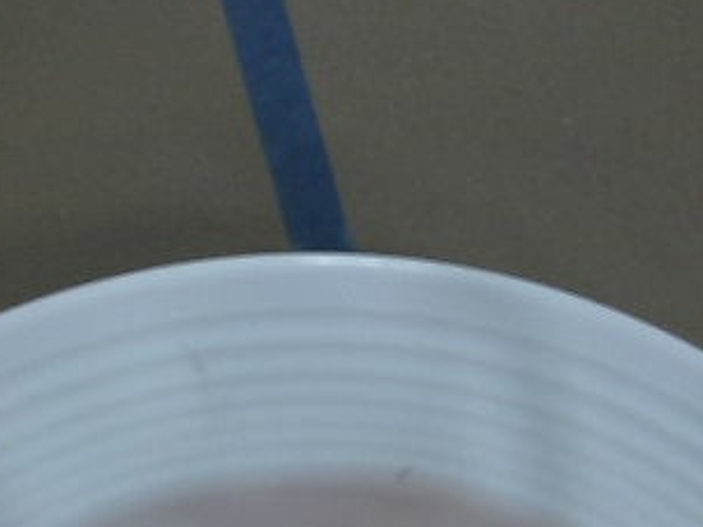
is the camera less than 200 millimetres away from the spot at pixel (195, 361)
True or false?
true
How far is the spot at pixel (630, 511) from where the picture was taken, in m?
0.146 metres
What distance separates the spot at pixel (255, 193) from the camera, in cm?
17.4 centimetres
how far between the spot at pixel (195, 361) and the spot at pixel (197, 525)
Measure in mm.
26 millimetres
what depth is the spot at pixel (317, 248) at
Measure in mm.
174 millimetres
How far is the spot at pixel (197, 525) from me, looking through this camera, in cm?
14.7 centimetres
